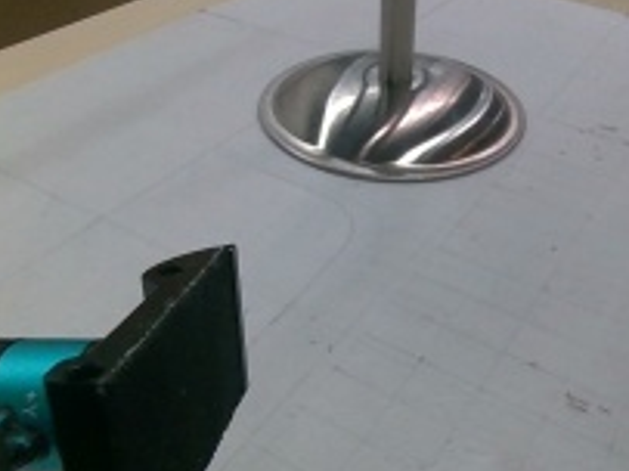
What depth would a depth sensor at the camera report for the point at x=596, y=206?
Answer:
0.307 meters
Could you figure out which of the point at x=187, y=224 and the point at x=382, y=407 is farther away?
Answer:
the point at x=187, y=224
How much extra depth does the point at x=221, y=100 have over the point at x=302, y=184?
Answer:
0.063 meters
